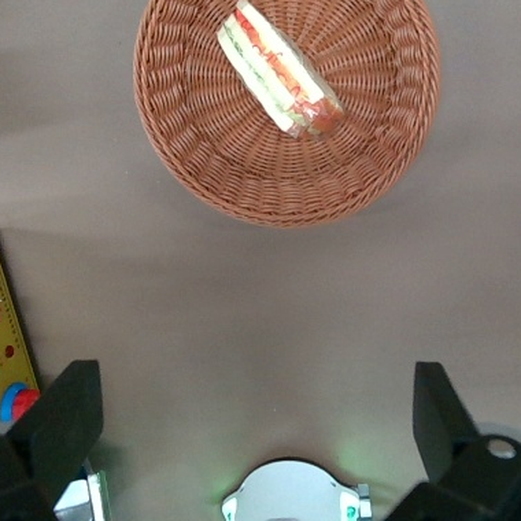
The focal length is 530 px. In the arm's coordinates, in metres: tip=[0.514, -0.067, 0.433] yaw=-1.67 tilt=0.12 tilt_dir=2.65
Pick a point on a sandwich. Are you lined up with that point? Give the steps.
Sandwich: pixel (277, 69)
Spot straight below the gripper: (305, 139)
Error right in the picture ≈ -0.021 m
Error up in the picture ≈ 0.077 m
Picture right, in the arm's axes = (cos(yaw), sin(yaw)) = (cos(-1.67), sin(-1.67)) = (-0.099, -0.995)
Picture up, in the arm's axes = (-sin(yaw), cos(yaw)) = (0.995, -0.099)
Move = error right · picture right + error up · picture up = -0.021 · (-0.099, -0.995) + 0.077 · (0.995, -0.099) = (0.079, 0.013) m
New position = tip + move = (0.514, -0.067) + (0.079, 0.013) = (0.593, -0.054) m
Distance to move = √(0.079² + 0.013²) = 0.080 m
Lined up (within 0.02 m)? 0.080 ≥ 0.02, so no
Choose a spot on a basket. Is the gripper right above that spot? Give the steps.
Basket: pixel (183, 137)
Spot straight below the gripper: (305, 139)
Error right in the picture ≈ -0.127 m
Error up in the picture ≈ 0.006 m
Picture right, in the arm's axes = (cos(yaw), sin(yaw)) = (cos(-1.67), sin(-1.67)) = (-0.099, -0.995)
Picture up, in the arm's axes = (-sin(yaw), cos(yaw)) = (0.995, -0.099)
Move = error right · picture right + error up · picture up = -0.127 · (-0.099, -0.995) + 0.006 · (0.995, -0.099) = (0.019, 0.126) m
New position = tip + move = (0.514, -0.067) + (0.019, 0.126) = (0.533, 0.059) m
Distance to move = √(0.019² + 0.126²) = 0.127 m
Lined up (within 0.02 m)? 0.127 ≥ 0.02, so no
